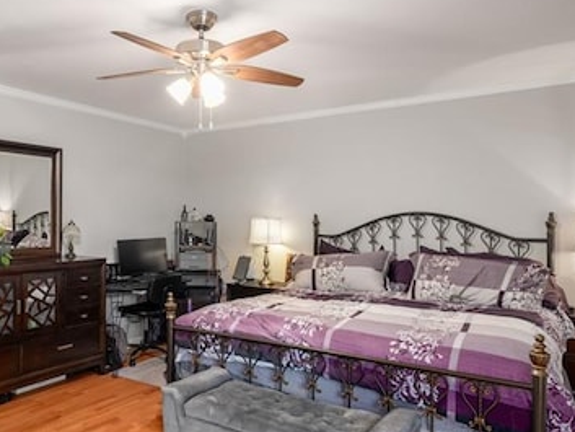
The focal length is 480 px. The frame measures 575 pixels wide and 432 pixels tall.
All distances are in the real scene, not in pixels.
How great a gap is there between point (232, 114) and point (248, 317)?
3.02 meters

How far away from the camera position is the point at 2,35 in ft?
9.51

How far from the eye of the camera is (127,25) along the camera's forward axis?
2.82 m

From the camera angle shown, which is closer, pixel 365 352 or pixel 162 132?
pixel 365 352

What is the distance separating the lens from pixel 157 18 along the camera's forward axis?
2.75m

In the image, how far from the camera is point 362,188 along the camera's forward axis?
17.0ft

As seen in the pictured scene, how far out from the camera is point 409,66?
390 cm

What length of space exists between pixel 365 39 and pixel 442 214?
2122mm

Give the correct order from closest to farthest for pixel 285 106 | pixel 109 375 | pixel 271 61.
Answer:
pixel 271 61 → pixel 109 375 → pixel 285 106

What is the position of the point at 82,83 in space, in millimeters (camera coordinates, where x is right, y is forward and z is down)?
(-1823, 4046, -1167)

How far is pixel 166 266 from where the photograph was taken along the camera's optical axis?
5726 millimetres

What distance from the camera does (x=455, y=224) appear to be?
15.6 ft

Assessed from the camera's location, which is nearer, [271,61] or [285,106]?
[271,61]

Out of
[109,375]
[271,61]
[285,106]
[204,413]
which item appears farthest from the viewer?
[285,106]

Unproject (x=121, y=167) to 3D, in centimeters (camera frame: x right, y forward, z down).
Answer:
(-192, 531, -56)

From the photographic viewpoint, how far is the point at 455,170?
478cm

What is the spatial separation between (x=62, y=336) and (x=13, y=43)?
8.00 ft

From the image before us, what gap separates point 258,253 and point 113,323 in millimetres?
1837

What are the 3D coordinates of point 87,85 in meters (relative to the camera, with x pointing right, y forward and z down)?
(-1.80, 4.10, -1.17)

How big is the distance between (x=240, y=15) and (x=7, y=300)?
278 cm

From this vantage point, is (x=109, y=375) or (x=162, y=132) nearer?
(x=109, y=375)

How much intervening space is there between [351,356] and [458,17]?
6.68 feet

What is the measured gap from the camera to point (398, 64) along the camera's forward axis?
12.6ft
